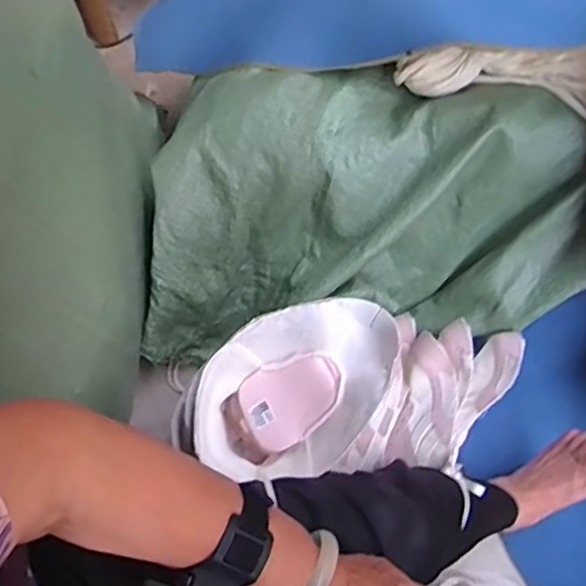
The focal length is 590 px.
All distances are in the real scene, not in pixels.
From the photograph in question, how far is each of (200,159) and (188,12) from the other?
0.266 m

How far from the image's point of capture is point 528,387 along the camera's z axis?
3.048ft

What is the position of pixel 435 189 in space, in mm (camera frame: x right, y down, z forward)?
(174, -127, 723)

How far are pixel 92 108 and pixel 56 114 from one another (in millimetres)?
88

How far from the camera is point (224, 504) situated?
369 mm

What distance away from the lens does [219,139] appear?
0.754m

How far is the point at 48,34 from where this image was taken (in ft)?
1.900

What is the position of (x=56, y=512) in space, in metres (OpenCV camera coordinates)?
(-0.127, 0.118, 0.316)

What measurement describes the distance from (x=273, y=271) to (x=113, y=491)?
0.537 meters

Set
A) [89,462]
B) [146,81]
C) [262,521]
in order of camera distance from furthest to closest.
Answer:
[146,81], [262,521], [89,462]

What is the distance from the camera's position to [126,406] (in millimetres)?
774

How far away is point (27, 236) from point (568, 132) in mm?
624

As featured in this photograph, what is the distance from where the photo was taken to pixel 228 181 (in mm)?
771

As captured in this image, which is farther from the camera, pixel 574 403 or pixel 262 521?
pixel 574 403

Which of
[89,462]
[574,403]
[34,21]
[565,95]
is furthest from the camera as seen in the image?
[574,403]

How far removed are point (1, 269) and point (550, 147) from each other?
630 mm

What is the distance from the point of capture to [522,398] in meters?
0.933

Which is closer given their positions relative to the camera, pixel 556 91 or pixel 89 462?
pixel 89 462

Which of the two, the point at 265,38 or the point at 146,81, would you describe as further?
the point at 146,81

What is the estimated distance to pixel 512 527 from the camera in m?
0.747

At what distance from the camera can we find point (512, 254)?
79.7 cm

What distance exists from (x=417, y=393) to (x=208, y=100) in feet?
1.560

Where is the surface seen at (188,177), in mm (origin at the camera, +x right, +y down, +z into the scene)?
(-136, -150, 768)
